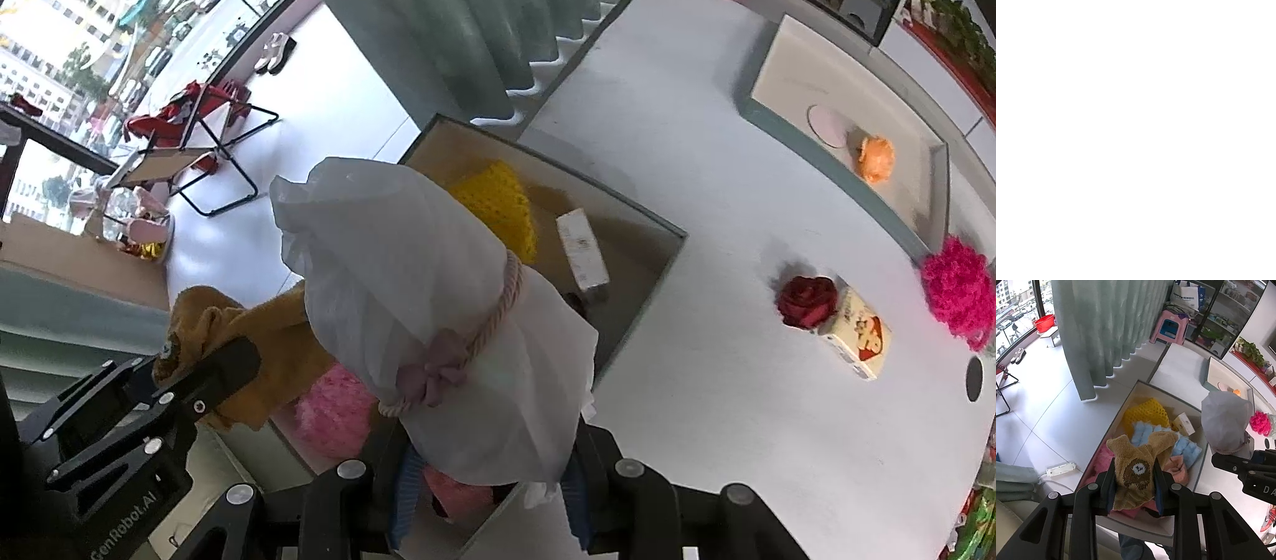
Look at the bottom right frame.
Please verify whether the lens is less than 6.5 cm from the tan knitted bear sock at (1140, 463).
Nope
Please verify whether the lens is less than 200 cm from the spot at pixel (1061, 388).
Yep
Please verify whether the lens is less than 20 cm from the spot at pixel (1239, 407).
Yep
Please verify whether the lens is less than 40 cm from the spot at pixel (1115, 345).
Nope
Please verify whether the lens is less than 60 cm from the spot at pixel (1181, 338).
Nope
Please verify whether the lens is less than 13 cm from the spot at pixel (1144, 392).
Nope
